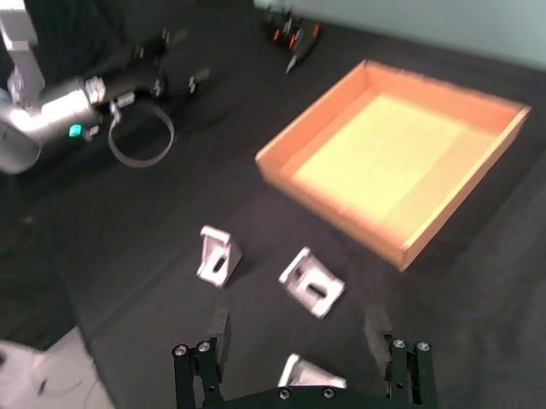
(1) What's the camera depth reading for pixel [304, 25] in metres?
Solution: Approx. 0.56 meters
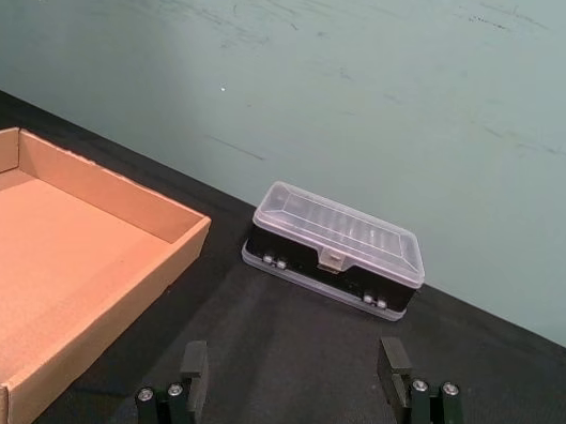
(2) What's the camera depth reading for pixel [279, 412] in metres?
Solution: Approx. 0.26 meters
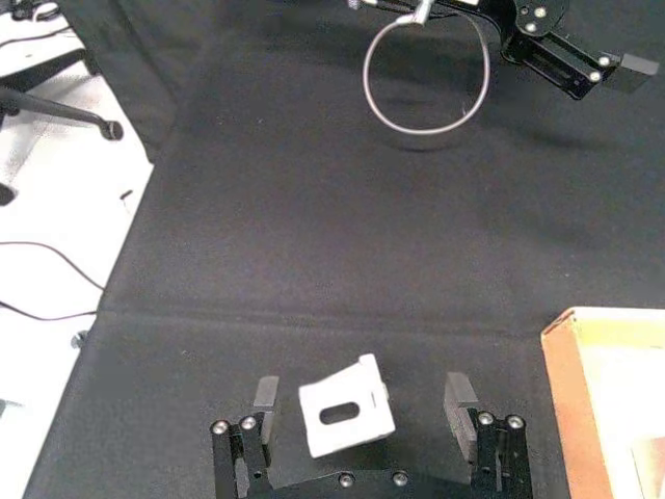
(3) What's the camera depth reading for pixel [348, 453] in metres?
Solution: Approx. 0.21 meters
